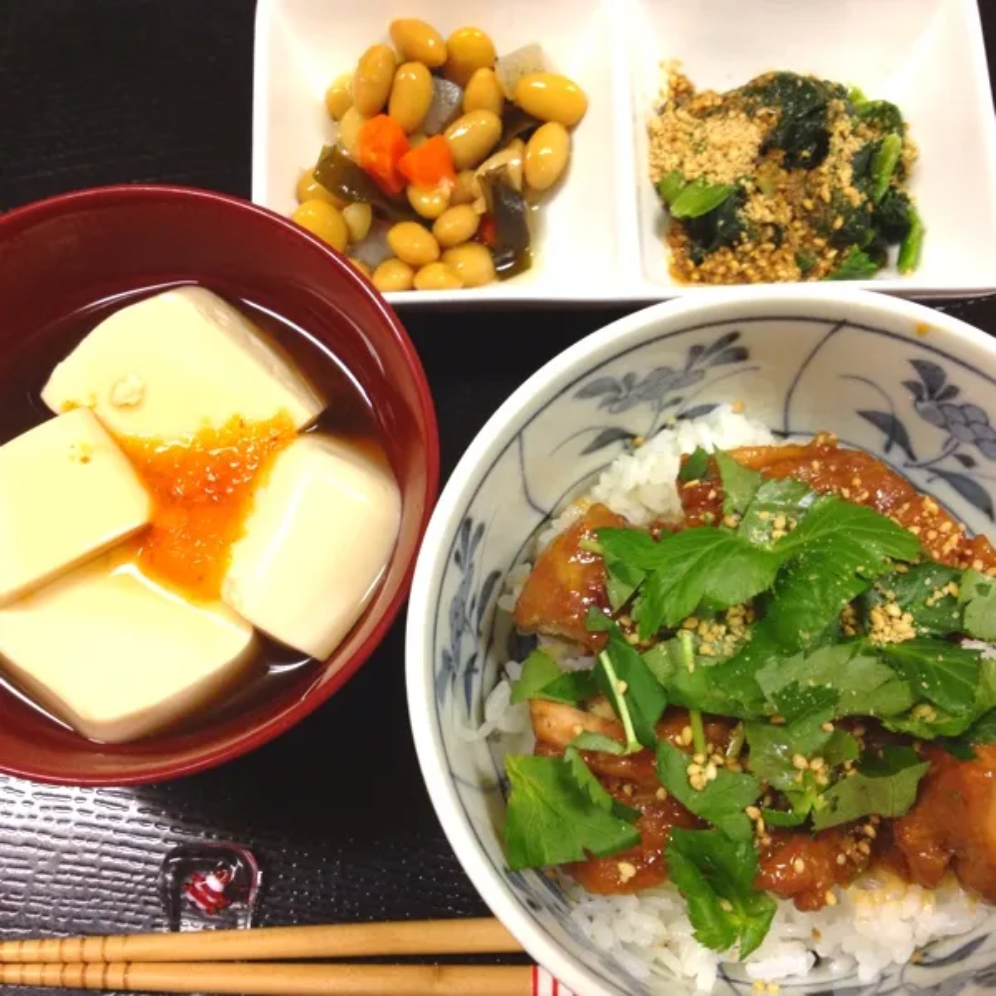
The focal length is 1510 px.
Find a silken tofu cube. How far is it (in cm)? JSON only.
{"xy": [178, 371], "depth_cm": 31.5}
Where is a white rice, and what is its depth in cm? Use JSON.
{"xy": [661, 910], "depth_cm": 28.0}
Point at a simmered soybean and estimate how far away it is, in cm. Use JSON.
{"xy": [445, 171], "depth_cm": 37.5}
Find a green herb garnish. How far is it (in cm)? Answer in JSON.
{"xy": [560, 814], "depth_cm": 26.4}
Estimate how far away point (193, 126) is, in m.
0.388
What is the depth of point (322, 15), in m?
0.383
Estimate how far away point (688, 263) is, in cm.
37.4
